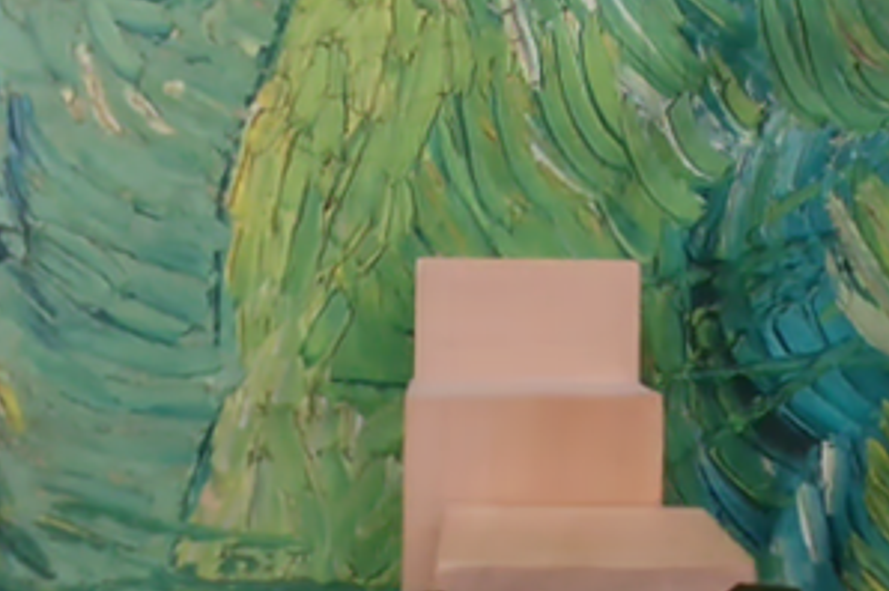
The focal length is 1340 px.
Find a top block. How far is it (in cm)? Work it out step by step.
Position in the image: (523, 320)
Endpoints: (416, 323), (639, 323)
Span in pixels = 639 - 416 = 223 px
Actual span ≈ 5.9 cm
Distance = focal length * actual span / span in pixels = 1340 * 5.9 / 223 = 35.5 cm
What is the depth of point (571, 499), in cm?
29.8
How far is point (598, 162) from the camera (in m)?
0.42
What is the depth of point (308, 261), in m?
0.41
